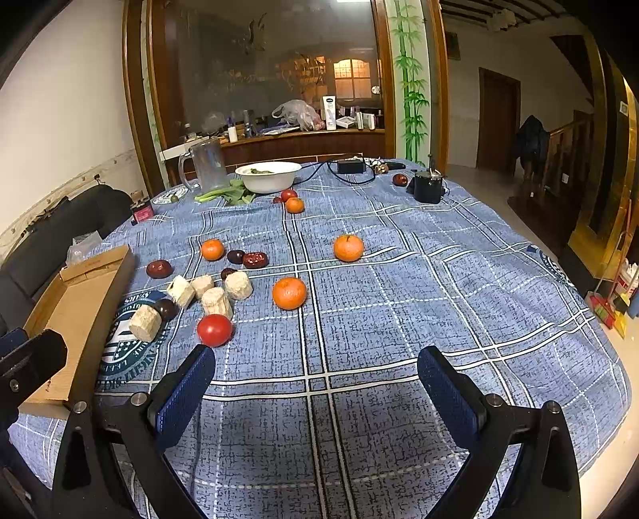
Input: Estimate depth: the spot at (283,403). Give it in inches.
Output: 6.5 inches.
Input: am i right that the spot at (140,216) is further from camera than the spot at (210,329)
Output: Yes.
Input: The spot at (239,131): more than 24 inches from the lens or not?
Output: Yes.
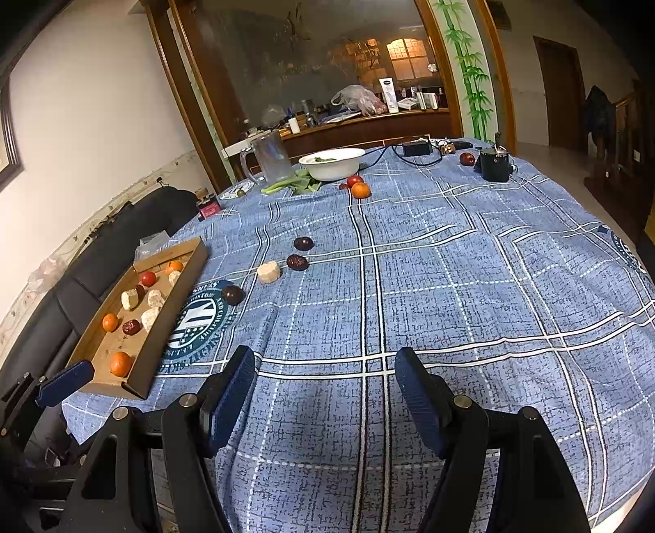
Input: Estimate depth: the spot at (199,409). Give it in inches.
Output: 2.6 inches.
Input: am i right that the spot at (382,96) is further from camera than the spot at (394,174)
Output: Yes.
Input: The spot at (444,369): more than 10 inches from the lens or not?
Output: No.
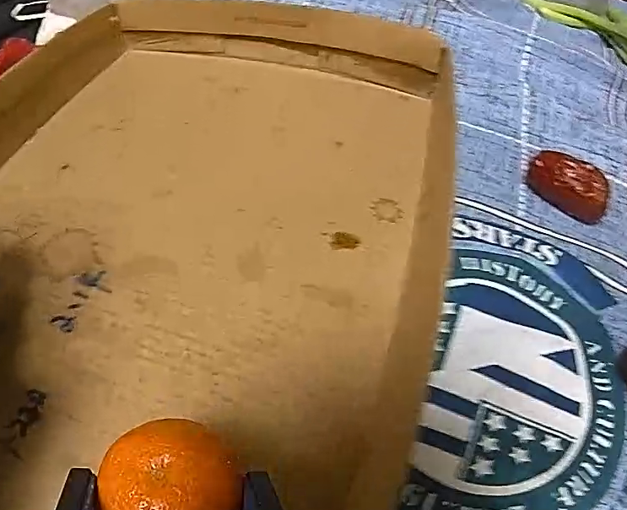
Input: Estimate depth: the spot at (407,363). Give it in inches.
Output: 5.8 inches.
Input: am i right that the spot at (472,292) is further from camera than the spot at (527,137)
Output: No.
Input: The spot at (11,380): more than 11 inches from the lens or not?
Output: No.
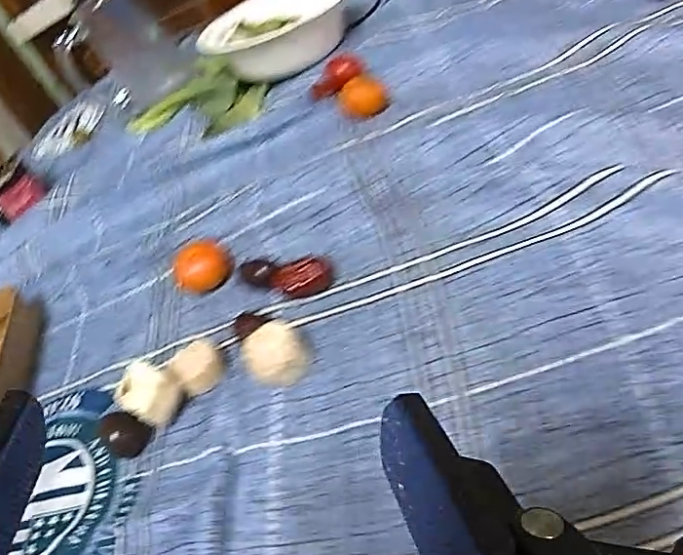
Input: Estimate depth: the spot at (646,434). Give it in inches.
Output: 7.7 inches.
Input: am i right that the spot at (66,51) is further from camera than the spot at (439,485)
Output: Yes.
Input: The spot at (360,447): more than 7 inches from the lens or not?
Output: Yes.
